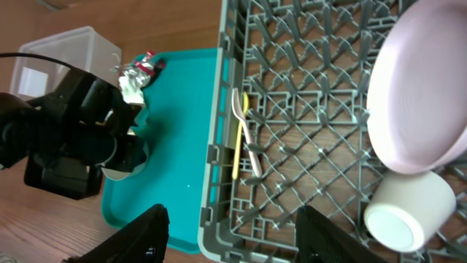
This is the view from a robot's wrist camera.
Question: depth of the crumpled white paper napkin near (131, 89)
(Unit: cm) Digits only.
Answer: 55.1

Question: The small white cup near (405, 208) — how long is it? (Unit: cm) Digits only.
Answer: 10.3

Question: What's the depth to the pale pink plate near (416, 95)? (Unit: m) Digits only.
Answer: 0.292

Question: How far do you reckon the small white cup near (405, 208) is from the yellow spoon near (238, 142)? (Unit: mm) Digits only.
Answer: 252

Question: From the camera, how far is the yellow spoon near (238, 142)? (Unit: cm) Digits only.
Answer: 42.2

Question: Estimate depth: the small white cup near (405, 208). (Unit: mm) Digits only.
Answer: 241

